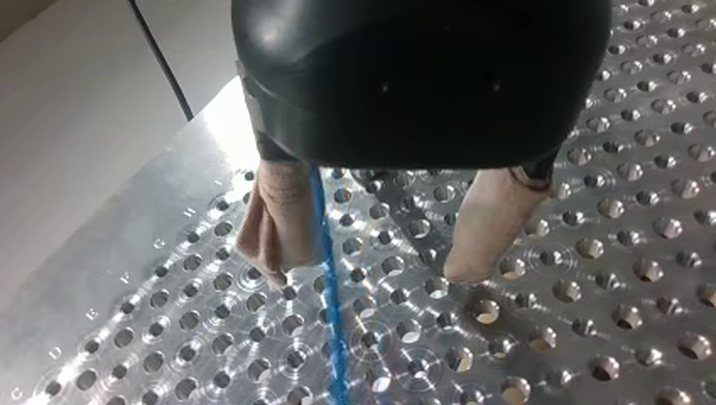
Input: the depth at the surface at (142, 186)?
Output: Looks like 25.8 centimetres.
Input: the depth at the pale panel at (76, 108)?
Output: Looks like 153.9 centimetres.
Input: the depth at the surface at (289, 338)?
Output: Looks like 19.1 centimetres.
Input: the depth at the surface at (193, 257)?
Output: Looks like 22.4 centimetres.
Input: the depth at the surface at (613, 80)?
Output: Looks like 23.2 centimetres.
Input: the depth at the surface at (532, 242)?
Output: Looks like 19.3 centimetres.
